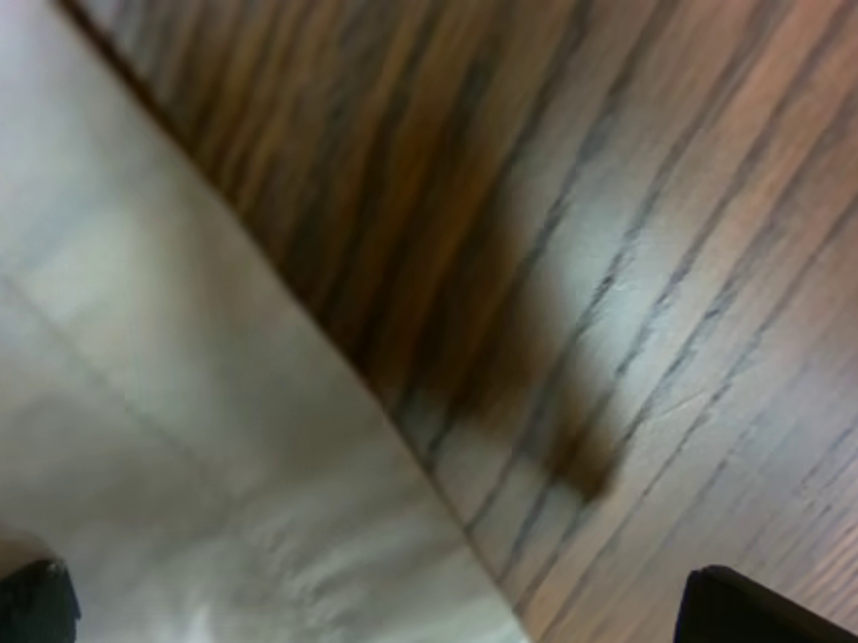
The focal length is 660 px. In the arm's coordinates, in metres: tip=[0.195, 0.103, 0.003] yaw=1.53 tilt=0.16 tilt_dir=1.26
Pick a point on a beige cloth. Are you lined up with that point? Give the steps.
Beige cloth: pixel (45, 375)
Spot straight below the gripper: (364, 545)
Error right in the image ≈ -0.042 m
Error up in the image ≈ 0.032 m
Image right, in the arm's axes = (cos(yaw), sin(yaw)) = (cos(1.53), sin(1.53)) = (0.041, 0.999)
Image up, in the arm's axes = (-sin(yaw), cos(yaw)) = (-0.999, 0.041)
Move = error right × image right + error up × image up = -0.042 × (0.041, 0.999) + 0.032 × (-0.999, 0.041) = (-0.034, -0.041) m
New position = tip + move = (0.195, 0.103) + (-0.034, -0.041) = (0.161, 0.062) m
Length of the move = √((-0.034)² + (-0.041)²) = 0.053 m
Lined up (within 0.02 m)? 0.053 ≥ 0.02, so no
